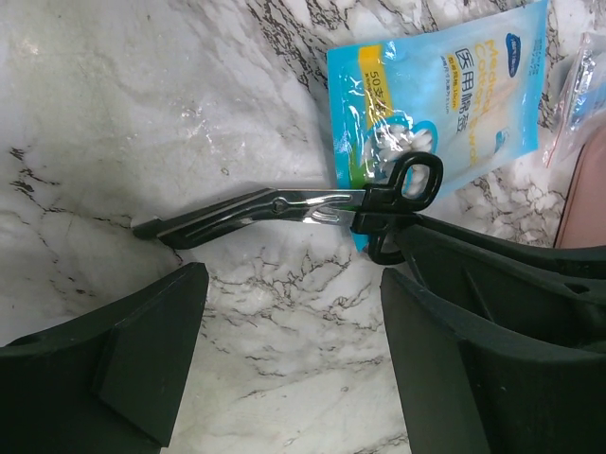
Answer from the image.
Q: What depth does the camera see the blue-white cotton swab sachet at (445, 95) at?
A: Approx. 18.2 cm.
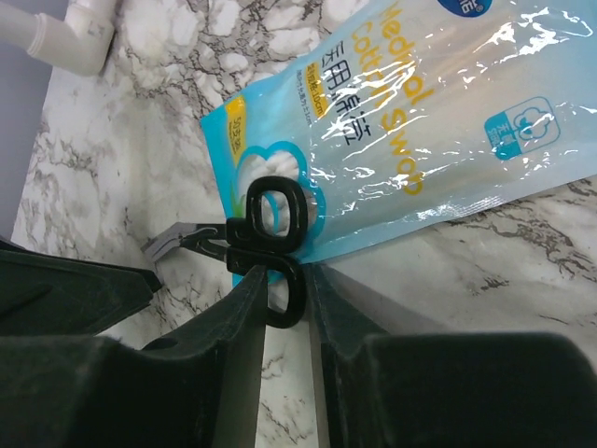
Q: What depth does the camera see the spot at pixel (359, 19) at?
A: Approx. 13.6 cm.
